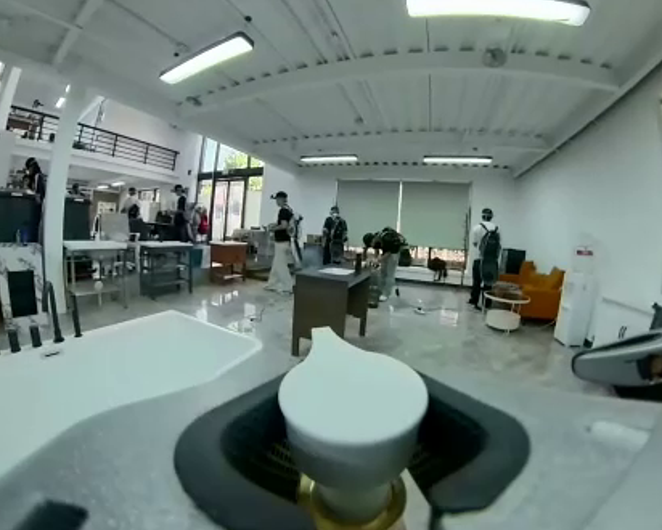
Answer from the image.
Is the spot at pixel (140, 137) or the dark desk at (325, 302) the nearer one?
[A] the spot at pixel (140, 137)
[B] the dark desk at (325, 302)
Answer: [B] the dark desk at (325, 302)
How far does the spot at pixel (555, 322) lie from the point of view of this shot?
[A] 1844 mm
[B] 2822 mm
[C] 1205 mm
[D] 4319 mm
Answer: [B] 2822 mm
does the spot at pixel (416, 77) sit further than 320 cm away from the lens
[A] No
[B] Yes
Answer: [A] No
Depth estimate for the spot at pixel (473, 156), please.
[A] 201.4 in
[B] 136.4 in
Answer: [B] 136.4 in
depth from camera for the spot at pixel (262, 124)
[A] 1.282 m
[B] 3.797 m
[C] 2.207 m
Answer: [B] 3.797 m
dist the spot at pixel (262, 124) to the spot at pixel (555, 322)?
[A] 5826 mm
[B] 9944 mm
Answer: [A] 5826 mm
